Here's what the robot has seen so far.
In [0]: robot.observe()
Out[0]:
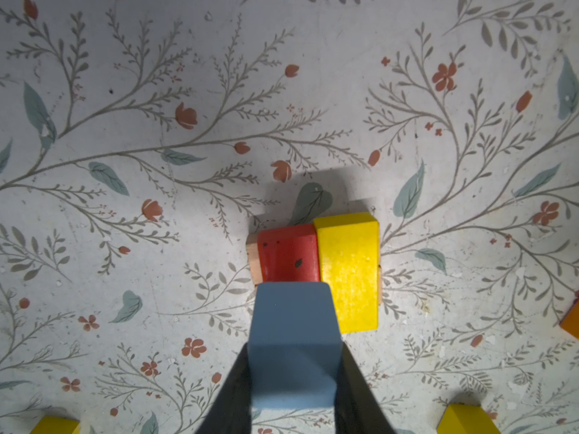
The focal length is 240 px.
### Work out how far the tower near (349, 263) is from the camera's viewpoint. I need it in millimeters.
123mm

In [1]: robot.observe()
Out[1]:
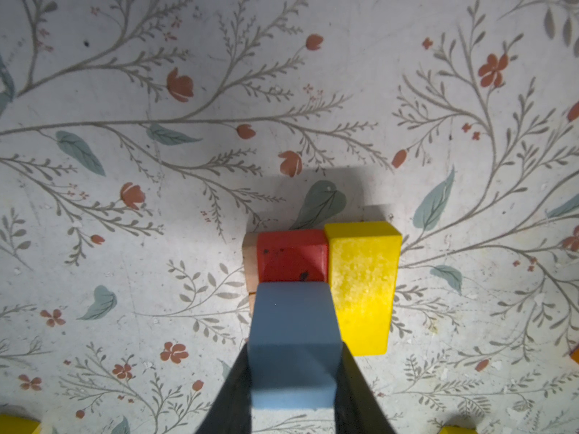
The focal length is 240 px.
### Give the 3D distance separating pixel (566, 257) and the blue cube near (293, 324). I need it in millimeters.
169mm

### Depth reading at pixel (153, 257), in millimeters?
130mm

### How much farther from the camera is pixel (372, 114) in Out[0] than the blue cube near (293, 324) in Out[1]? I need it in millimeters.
47mm

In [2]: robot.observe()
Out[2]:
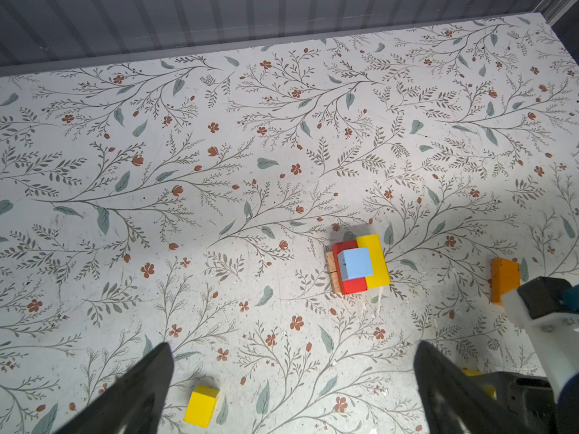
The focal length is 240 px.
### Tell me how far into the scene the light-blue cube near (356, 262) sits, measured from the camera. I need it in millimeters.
271mm

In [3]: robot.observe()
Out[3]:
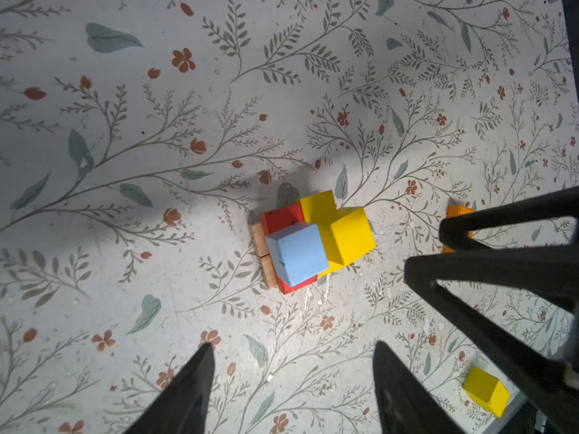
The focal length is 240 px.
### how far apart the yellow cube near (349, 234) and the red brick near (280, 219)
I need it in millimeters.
51mm

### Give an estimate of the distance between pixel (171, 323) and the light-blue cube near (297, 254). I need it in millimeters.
109mm

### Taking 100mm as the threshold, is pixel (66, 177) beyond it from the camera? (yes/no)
yes

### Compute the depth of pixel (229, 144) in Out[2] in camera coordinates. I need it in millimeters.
373mm

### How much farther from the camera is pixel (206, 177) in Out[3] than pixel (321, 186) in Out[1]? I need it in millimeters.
70mm

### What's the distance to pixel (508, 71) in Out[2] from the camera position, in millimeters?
455mm

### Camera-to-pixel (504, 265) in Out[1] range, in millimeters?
139mm

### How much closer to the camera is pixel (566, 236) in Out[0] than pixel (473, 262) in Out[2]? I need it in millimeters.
185mm

